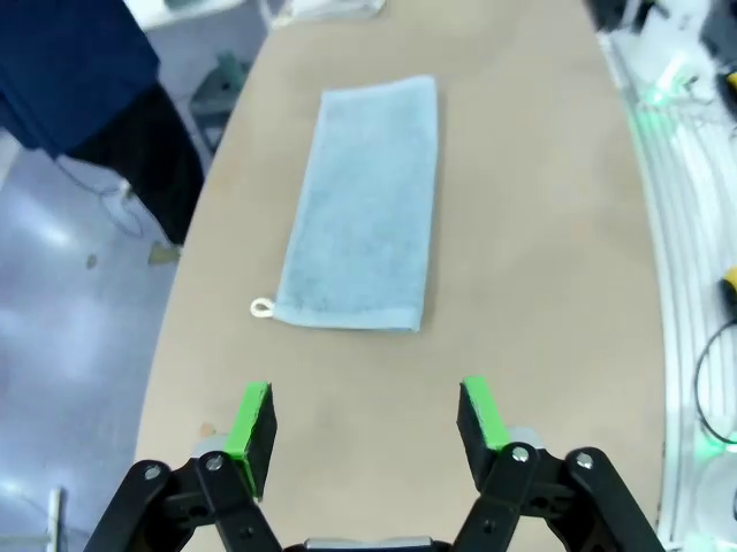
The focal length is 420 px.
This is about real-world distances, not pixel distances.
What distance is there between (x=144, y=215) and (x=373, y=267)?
5.488 feet

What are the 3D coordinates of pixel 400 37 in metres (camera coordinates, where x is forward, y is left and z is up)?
(0.605, -0.055, 0.406)

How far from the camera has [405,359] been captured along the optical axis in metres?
0.42

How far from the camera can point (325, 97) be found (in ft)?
1.89

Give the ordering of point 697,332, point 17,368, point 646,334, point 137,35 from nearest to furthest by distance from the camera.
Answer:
point 646,334, point 697,332, point 137,35, point 17,368

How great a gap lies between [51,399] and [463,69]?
2.05 m

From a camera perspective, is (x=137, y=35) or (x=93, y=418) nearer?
(x=137, y=35)

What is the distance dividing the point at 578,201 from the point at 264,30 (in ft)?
7.71

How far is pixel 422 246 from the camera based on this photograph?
0.46m

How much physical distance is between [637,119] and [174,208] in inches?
45.52

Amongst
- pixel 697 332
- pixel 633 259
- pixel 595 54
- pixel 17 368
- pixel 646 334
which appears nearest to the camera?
pixel 646 334

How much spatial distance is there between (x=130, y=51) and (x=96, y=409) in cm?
140.7

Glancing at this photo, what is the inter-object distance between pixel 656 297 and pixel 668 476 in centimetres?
27.3

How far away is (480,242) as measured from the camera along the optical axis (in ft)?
1.49

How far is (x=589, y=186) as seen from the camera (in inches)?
17.91

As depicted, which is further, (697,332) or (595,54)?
(595,54)

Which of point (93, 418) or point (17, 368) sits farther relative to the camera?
point (17, 368)

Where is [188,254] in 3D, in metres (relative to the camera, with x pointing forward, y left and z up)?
(0.522, 0.238, 0.038)

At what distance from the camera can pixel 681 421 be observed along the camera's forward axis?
452 millimetres

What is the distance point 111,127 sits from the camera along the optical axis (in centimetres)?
76.0

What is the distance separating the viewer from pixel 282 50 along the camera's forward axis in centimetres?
64.9

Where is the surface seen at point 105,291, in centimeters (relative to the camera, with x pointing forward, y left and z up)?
(163.1, 117.9, -3.6)

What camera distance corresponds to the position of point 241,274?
495 mm
